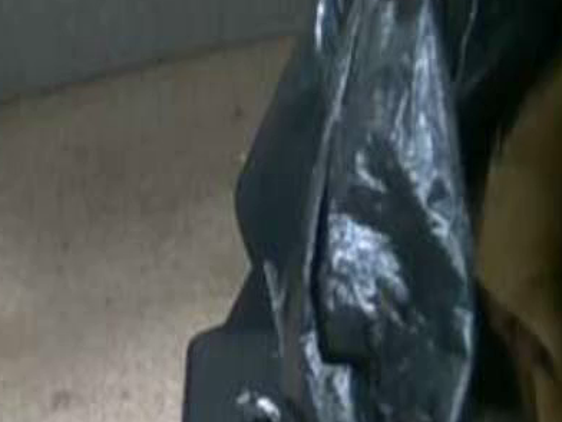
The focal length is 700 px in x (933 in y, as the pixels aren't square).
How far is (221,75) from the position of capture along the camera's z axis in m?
0.61

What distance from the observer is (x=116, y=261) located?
50.3 cm

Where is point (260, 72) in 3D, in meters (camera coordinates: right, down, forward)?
(-0.019, -0.086, 0.601)

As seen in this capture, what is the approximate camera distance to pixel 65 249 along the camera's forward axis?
50.9 cm

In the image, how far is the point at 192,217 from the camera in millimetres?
528

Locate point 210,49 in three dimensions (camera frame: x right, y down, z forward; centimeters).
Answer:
(-6.3, -10.3, 61.4)

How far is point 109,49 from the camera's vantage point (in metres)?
0.58

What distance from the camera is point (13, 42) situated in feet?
1.82

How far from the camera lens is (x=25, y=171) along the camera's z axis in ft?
1.82

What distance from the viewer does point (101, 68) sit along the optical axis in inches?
23.41

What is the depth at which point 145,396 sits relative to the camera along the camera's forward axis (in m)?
0.44

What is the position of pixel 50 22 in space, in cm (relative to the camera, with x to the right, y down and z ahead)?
(-18.4, -11.2, 55.1)
